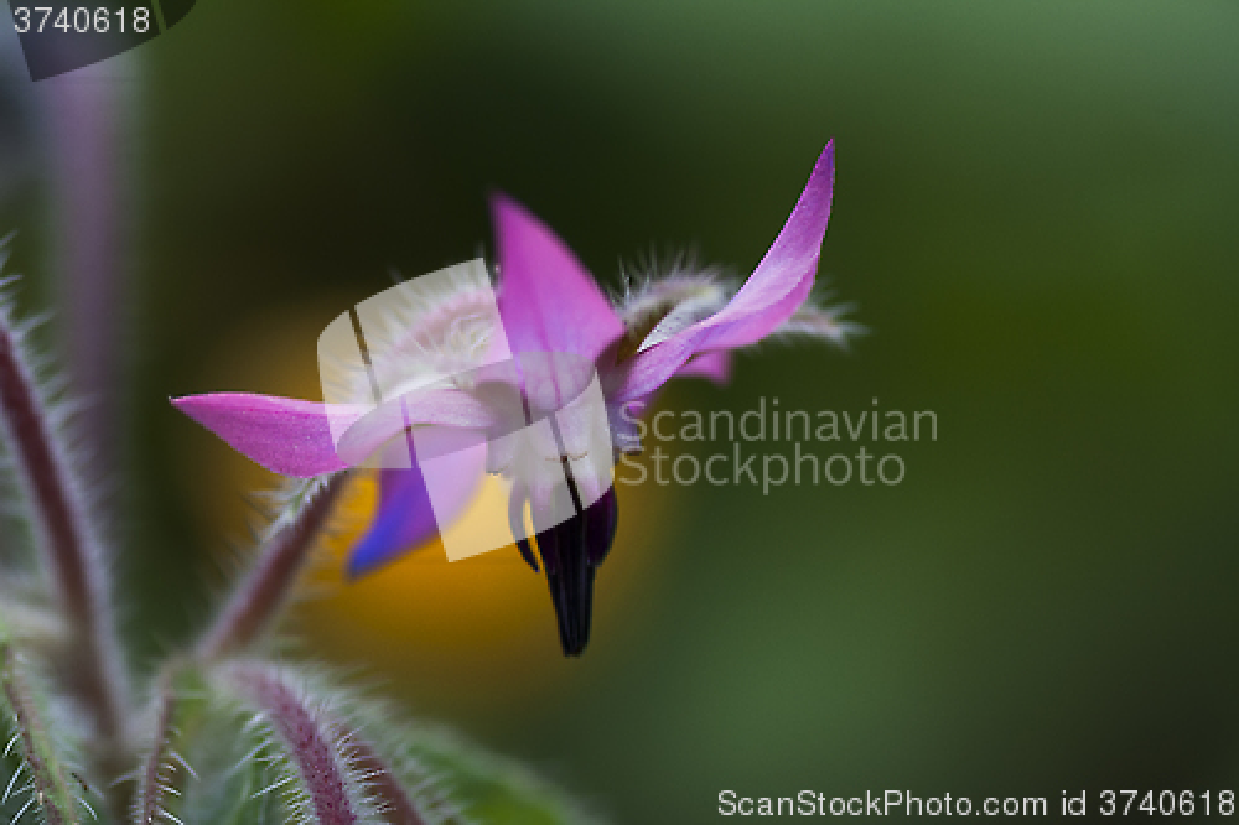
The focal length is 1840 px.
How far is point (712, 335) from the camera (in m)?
0.069
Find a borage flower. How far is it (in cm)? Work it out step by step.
Pixel: (546, 387)
Endpoints: (278, 471), (814, 273)
Apparent size = √((814 - 278)² + (471 - 273)²) = 571 px
True size ≈ 2.2 cm
Distance = focal length · true size / apparent size = 1840 · 2.2 / 571 = 7.1 cm
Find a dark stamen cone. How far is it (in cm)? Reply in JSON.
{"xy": [578, 568], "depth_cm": 7.5}
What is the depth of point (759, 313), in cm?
6.8
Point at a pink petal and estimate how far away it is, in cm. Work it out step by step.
Pixel: (318, 422)
Endpoints: (177, 407), (491, 419)
Apparent size = √((491 - 177)² + (419 - 407)²) = 314 px
True size ≈ 1.2 cm
Distance = focal length · true size / apparent size = 1840 · 1.2 / 314 = 7.0 cm
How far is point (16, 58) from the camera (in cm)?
10.8
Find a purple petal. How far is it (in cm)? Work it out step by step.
Pixel: (749, 301)
Endpoints: (613, 402), (833, 184)
Apparent size = √((833 - 613)² + (402 - 184)²) = 310 px
True size ≈ 1.1 cm
Distance = focal length · true size / apparent size = 1840 · 1.1 / 310 = 6.5 cm
